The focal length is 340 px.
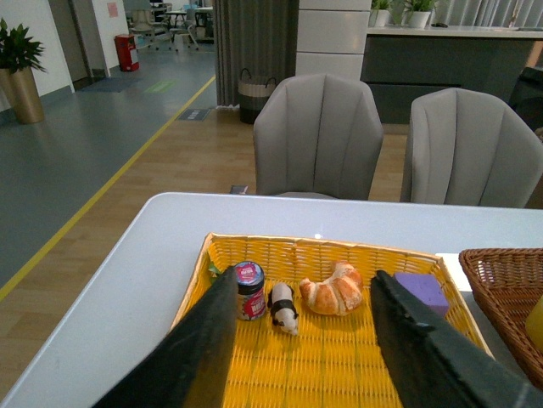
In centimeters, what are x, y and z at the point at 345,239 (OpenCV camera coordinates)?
(15.2, 6.3, 68.8)

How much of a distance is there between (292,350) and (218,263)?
0.587 feet

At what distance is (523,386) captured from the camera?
59mm

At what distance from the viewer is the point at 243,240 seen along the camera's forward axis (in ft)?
1.814

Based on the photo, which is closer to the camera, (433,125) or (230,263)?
(230,263)

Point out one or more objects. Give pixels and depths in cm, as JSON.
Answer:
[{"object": "yellow basket", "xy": [339, 374], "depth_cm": 42.5}]

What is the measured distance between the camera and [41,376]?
1.430 ft

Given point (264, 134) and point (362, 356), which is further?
point (264, 134)

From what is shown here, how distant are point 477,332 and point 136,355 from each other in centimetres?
44.4

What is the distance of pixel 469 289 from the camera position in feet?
1.852

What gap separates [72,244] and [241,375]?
166.4cm

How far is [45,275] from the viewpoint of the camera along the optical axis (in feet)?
5.120

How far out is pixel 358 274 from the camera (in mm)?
508

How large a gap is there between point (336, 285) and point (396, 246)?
23.5 cm

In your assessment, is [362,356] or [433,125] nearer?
[362,356]

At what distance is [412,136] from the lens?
951 mm

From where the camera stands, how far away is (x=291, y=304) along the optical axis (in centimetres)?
47.1

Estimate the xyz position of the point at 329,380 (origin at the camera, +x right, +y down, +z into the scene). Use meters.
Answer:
(0.073, 0.213, 0.418)
